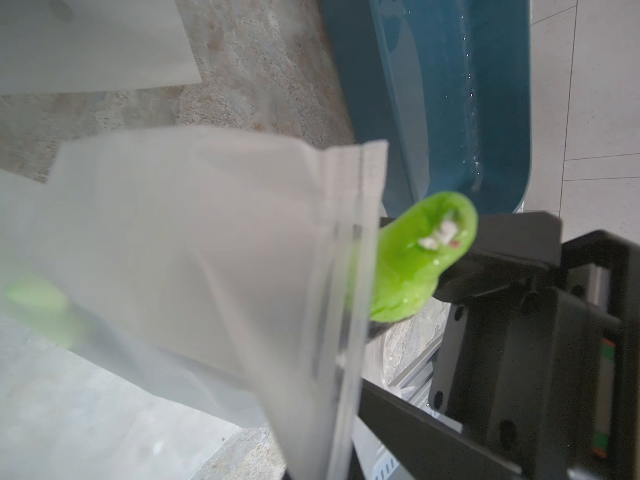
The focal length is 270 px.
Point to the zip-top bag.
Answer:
[187, 232]

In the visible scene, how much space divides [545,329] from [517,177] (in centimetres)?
35.9

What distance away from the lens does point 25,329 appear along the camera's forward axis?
0.486 ft

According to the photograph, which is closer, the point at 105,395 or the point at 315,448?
the point at 315,448

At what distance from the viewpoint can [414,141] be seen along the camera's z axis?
1.054 ft

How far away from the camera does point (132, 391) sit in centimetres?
18.0

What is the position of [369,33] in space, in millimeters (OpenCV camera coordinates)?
(35, -137, 196)

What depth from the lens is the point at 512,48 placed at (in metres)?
0.316

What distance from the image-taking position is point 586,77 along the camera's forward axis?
46.3 centimetres

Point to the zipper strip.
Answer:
(349,249)

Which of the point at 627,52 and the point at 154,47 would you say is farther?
the point at 627,52

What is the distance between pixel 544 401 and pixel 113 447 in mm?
244

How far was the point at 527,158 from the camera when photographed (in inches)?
13.77

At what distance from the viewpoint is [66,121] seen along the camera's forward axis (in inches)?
5.91

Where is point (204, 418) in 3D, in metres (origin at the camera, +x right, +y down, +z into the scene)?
(-0.092, 0.134, 0.211)

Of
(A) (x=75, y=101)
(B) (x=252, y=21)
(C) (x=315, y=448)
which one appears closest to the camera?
(C) (x=315, y=448)

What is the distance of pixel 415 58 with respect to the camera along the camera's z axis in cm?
30.5

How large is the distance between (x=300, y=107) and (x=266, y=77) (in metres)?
0.033

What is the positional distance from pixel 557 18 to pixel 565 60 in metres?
0.065
